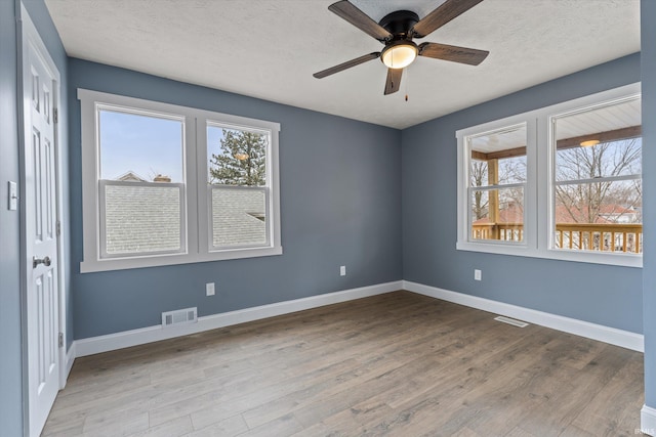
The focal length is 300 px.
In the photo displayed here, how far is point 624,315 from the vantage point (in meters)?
2.73

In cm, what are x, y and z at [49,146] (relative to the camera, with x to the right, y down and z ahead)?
(-189, -49, 207)

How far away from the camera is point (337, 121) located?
4254 millimetres

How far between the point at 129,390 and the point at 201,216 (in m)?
1.64

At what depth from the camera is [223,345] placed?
286 cm

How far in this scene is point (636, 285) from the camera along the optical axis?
8.80ft

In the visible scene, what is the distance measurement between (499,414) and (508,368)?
2.14 ft

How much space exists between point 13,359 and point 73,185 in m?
1.72

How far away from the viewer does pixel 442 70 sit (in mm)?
2891

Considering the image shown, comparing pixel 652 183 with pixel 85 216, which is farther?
pixel 85 216

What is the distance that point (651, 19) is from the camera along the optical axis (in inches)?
64.4

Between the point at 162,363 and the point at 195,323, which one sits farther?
the point at 195,323

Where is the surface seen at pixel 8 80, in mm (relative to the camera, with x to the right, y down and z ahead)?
(-1452, -629, 1387)

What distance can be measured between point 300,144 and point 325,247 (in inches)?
54.9

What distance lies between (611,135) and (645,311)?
206 centimetres

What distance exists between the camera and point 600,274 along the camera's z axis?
289 centimetres

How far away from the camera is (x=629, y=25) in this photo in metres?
2.23

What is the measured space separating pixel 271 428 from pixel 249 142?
9.39ft

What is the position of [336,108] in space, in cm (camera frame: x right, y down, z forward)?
(11, -143, 398)

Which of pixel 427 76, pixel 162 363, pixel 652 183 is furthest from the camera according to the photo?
pixel 427 76

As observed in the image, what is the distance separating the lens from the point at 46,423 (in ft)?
5.90

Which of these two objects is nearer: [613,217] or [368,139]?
[613,217]

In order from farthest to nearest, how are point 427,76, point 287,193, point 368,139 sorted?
1. point 368,139
2. point 287,193
3. point 427,76
